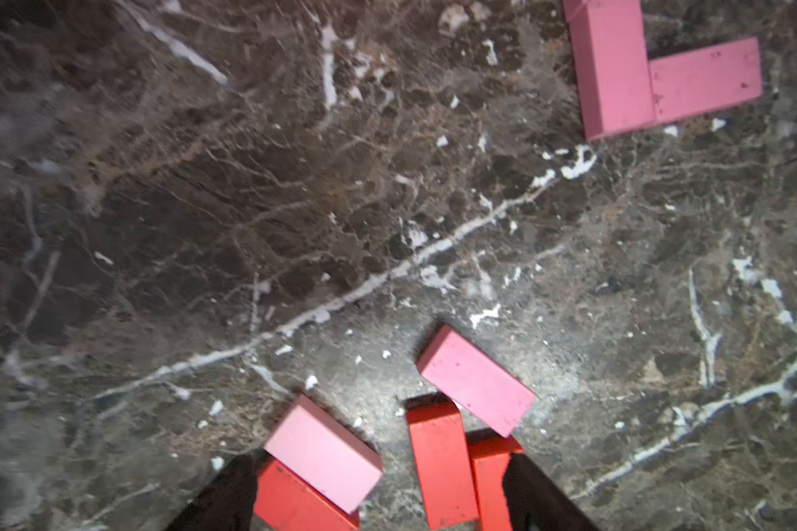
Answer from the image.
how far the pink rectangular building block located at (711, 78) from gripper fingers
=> About 0.245 metres straight-line.
